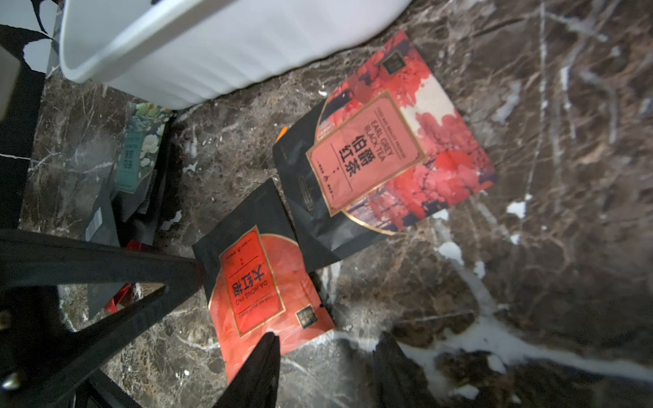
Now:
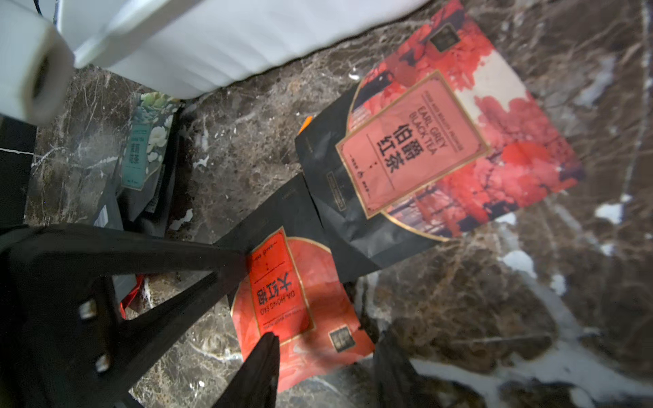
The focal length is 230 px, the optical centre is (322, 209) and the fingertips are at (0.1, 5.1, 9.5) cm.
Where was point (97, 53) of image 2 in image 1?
[96, 72]
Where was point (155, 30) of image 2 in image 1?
[148, 53]
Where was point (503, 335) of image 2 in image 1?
[438, 314]
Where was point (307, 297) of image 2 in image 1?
[277, 285]
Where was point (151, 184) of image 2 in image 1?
[143, 187]
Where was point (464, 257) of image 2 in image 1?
[408, 248]
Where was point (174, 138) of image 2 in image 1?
[166, 145]
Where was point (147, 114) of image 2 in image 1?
[141, 123]
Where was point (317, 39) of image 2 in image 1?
[289, 61]
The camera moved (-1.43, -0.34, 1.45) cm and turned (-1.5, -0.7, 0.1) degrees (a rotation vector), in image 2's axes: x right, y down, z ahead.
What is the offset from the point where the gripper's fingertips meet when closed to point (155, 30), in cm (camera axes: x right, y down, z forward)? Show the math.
Match in image 1: (148, 53)
Lens distortion: small
Corrected for the turn = (148, 53) rotated by (1.5, 0.7, -0.1) degrees = (149, 46)
Shift in y = 46 - 30 = 16 px
Pixels from centre = 46 - 209 = -163 px
Depth = (focal length * move down - pixels from centre * move ahead) / shift = (230 * (-0.34) - (-163) * 1.45) / 16 = (-78.2 - (-236.35)) / 16 = 158.15 / 16 = 9.9 cm
Right of the camera ~ -7.2 cm
Down from the camera ~ -7.2 cm
Offset = (right, down, depth) - fingertips = (-7.2, -7.2, 9.9) - (0.1, 5.1, 9.5) = (-7.3, -12.3, 0.4) cm
Between the fingers? no
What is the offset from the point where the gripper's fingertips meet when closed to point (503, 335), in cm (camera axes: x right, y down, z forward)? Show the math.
Match in image 1: (438, 314)
Lens distortion: small
Corrected for the turn = (438, 314) rotated by (1.5, 0.7, -0.1) degrees = (440, 307)
Shift in x = 440 - 503 = -63 px
Pixels from centre = 440 - 322 = 118 px
Depth = (focal length * move right - pixels from centre * move ahead) / shift = (230 * (-1.43) - 118 * 1.45) / (-63) = (-328.9 - 171.1) / (-63) = -500 / (-63) = 7.9 cm
Right of the camera ~ 6.3 cm
Down from the camera ~ 4.1 cm
Offset = (right, down, depth) - fingertips = (6.3, 4.1, 7.9) - (0.1, 5.1, 9.5) = (6.2, -1.0, -1.6) cm
Between the fingers? no
